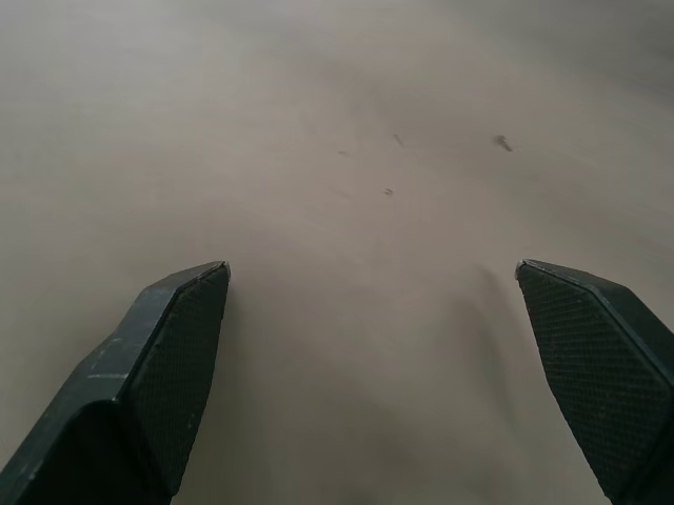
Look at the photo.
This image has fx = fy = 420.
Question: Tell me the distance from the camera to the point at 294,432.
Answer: 83 millimeters

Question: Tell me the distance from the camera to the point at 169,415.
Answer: 65 millimeters

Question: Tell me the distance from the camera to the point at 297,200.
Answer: 120 millimeters

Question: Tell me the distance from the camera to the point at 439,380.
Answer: 92 millimeters

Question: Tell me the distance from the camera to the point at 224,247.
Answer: 107 millimeters

